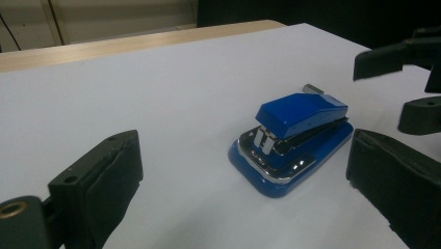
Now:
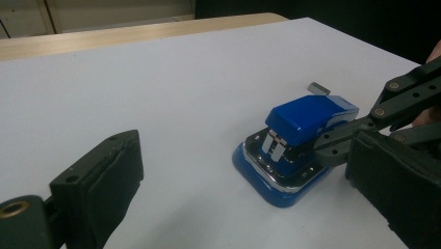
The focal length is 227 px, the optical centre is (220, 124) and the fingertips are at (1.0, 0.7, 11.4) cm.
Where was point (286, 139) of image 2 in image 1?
[274, 133]
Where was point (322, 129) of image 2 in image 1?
[310, 123]
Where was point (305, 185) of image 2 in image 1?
[296, 176]
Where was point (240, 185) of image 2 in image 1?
[235, 178]
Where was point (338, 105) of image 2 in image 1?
[327, 102]
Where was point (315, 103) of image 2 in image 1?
[303, 100]
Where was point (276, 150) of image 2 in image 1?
[266, 144]
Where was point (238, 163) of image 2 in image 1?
[233, 158]
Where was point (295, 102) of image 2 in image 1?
[284, 99]
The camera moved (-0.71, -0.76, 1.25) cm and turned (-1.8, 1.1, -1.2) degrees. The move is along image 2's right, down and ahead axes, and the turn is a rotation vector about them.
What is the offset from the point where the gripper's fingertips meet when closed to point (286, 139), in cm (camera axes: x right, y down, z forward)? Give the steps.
Same point in image 1: (274, 133)
Lens distortion: small
Without the rotation = (274, 133) rotated by (1.8, -1.1, 1.2) degrees = (269, 127)
Disparity in x = 269 − 286 = -17 px
Pixels from centre = 269 − 220 = 49 px
Depth = (focal length × move right − pixels from centre × move ahead) / disparity = (227 × (-0.71) − 49 × 1.25) / (-17) = (-161.17 − 61.25) / (-17) = -222.42 / (-17) = 13.1 cm
Right of the camera = (x − centre x) × depth / focal length = (286 − 220) × 13.1 / 227 = 3.8 cm
Down from the camera = (y − centre y) × depth / focal length = (139 − 124) × 13.1 / 227 = 0.9 cm
Offset = (right, down, depth) − fingertips = (3.8, 0.9, 13.1) − (1.0, 0.7, 11.4) = (2.8, 0.2, 1.7) cm
Between the fingers? no
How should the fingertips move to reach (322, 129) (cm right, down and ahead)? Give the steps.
Same point in image 1: (310, 123)
Lens distortion: small
Without the rotation = (310, 123) rotated by (1.8, -1.1, 1.2) degrees = (305, 118)
Disparity in x = 305 − 322 = -17 px
Pixels from centre = 305 − 220 = 85 px
Depth = (focal length × move right − pixels from centre × move ahead) / disparity = (227 × (-0.71) − 85 × 1.25) / (-17) = (-161.17 − 106.25) / (-17) = -267.42 / (-17) = 15.7 cm
Right of the camera = (x − centre x) × depth / focal length = (322 − 220) × 15.7 / 227 = 7.1 cm
Down from the camera = (y − centre y) × depth / focal length = (129 − 124) × 15.7 / 227 = 0.3 cm
Offset = (right, down, depth) − fingertips = (7.1, 0.3, 15.7) − (1.0, 0.7, 11.4) = (6.1, -0.4, 4.3) cm
Between the fingers? no
